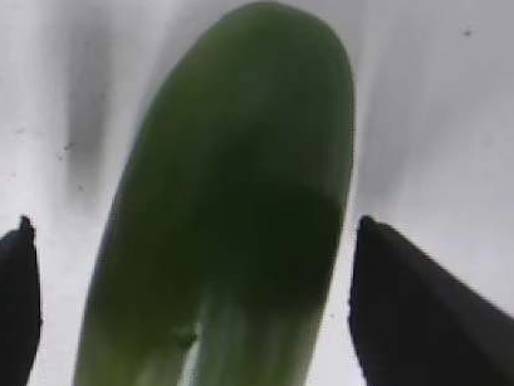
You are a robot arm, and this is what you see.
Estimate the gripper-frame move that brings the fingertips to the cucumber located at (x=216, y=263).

0.2 in right / 0.2 in up / 0.2 in back.

